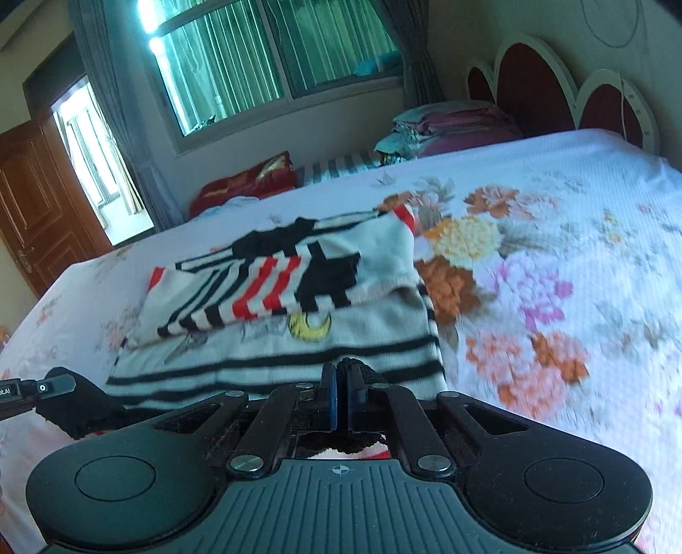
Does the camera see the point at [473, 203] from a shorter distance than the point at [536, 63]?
Yes.
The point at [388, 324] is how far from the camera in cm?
31.6cm.
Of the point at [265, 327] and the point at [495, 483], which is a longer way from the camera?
The point at [265, 327].
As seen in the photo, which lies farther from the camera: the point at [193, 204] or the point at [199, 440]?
The point at [193, 204].
